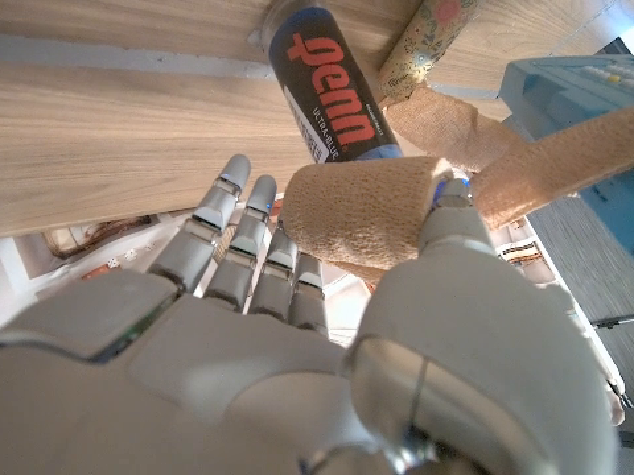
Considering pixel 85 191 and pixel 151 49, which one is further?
pixel 85 191

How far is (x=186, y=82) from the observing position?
0.887ft

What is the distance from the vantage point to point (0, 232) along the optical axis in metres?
0.322

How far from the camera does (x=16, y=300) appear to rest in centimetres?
33.1

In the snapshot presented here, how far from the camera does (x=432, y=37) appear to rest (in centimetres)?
32.6

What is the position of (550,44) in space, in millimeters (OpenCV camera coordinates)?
(411, -316, 570)

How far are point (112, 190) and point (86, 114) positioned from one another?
125 mm

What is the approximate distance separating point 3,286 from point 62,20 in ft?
1.047

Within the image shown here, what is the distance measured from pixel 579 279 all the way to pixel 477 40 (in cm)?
188.8

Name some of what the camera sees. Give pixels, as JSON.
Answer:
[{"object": "adhesive wrap", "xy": [366, 213]}]

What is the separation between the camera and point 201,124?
1.062ft

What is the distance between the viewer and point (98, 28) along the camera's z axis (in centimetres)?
19.9

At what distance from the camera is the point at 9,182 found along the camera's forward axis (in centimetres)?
26.9

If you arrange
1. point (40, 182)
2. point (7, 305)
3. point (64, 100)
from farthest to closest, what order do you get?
point (7, 305), point (40, 182), point (64, 100)

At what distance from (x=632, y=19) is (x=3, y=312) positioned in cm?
114.1

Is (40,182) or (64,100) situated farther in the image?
(40,182)

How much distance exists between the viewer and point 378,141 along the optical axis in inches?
8.60

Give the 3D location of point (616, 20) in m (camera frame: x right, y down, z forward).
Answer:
(0.556, -0.375, 0.613)
